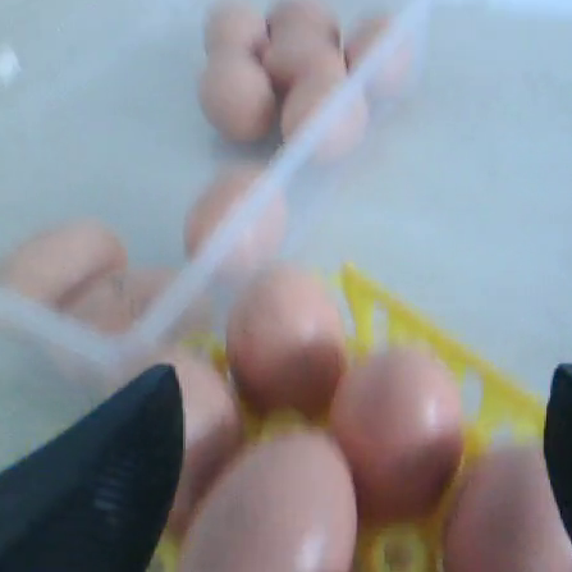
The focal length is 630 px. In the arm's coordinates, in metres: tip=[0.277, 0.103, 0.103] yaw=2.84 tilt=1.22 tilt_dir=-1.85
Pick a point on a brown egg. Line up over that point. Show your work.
Brown egg: at (397, 417)
Spot straight below the gripper: (376, 564)
Gap right in the image ≈ 0.006 m
Gap up in the image ≈ 0.029 m
Image right, in the arm's axes = (cos(yaw), sin(yaw)) = (cos(2.84), sin(2.84)) = (-0.955, 0.297)
Image up, in the arm's axes = (-sin(yaw), cos(yaw)) = (-0.297, -0.955)
Move = gap right × image right + gap up × image up = 0.006 × (-0.955, 0.297) + 0.029 × (-0.297, -0.955) = (-0.014, -0.026) m
Goal = tip + move = (0.277, 0.103) + (-0.014, -0.026) = (0.263, 0.077) m
Distance to move = √((-0.014)² + (-0.026)²) = 0.030 m
Already lined up (within 0.02 m)? 0.030 ≥ 0.02, so no
